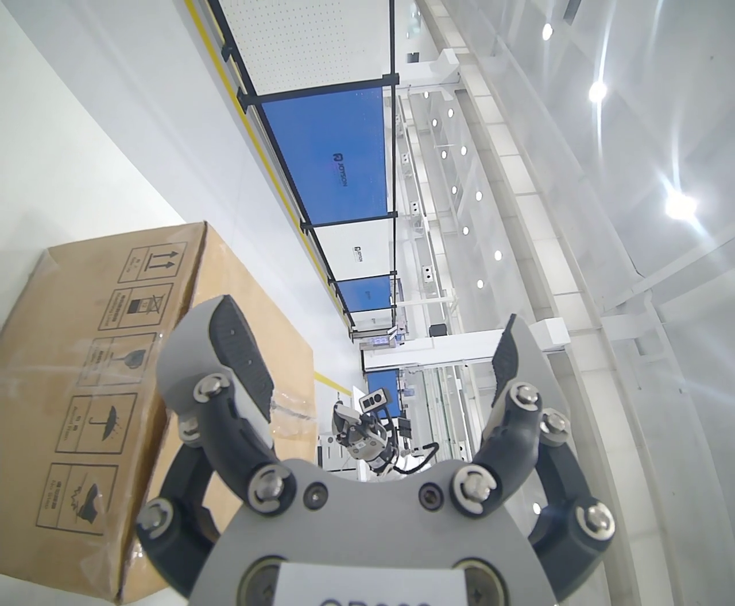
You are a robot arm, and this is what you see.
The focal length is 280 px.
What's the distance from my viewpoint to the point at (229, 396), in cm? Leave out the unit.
7.5
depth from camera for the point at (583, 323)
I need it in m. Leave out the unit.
4.668
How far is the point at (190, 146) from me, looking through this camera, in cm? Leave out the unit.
138.1
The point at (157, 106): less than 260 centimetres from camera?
yes
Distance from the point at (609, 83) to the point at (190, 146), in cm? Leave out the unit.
543.6
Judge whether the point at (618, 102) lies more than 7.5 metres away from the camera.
no
